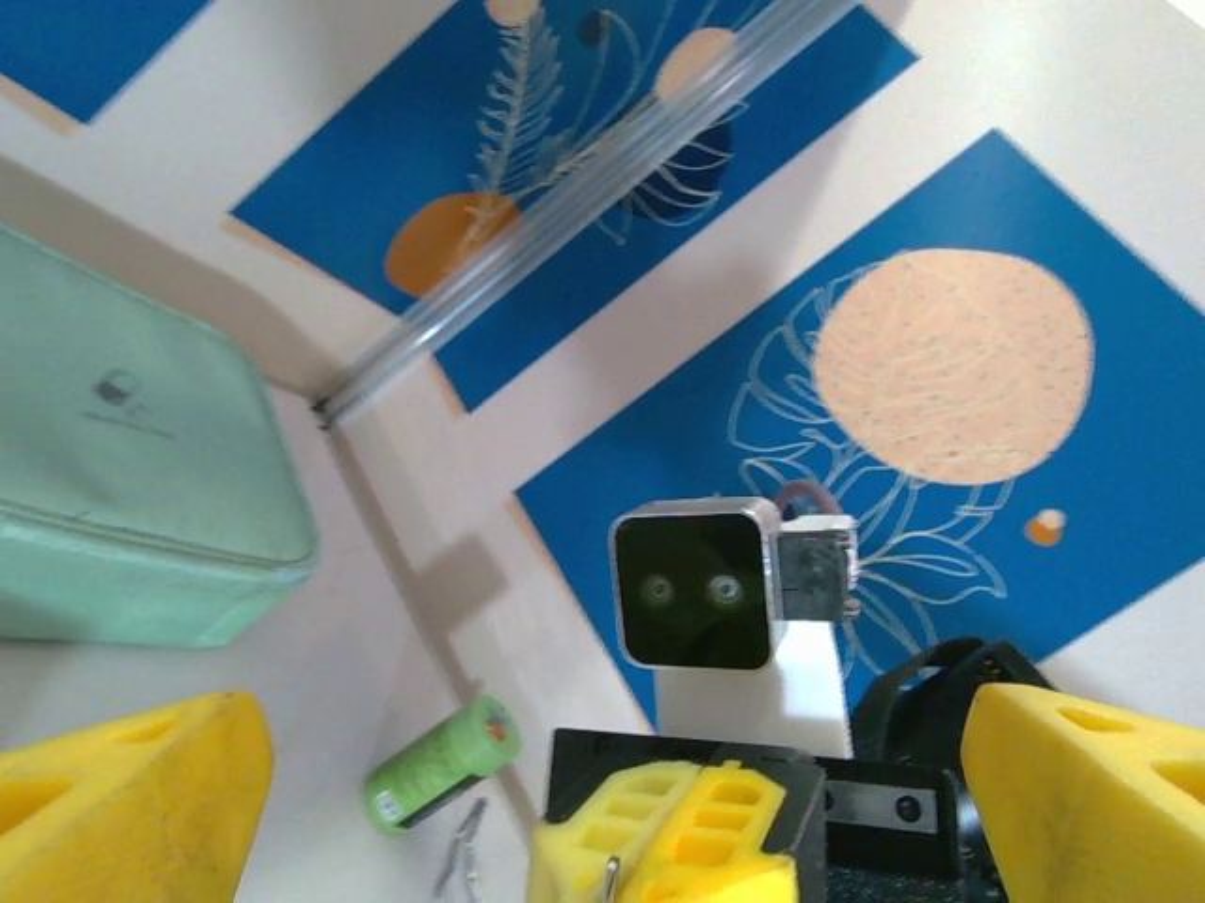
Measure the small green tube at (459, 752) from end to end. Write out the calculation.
Physical size ~ 11.8 cm
Edge pixels: (367, 814), (512, 718)
Size in the image = sqrt((512 - 367)**2 + (814 - 718)**2) = 174 px
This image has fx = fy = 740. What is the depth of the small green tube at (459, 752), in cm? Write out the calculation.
Distance = focal length * physical size / size in the image = 740 * 11.8 / 174 = 50.2 cm
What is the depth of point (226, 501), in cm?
45.8
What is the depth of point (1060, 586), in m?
0.626
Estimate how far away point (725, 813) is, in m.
0.144
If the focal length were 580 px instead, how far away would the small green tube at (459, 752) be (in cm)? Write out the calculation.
Distance = focal length * physical size / size in the image = 580 * 11.8 / 174 = 39.3 cm
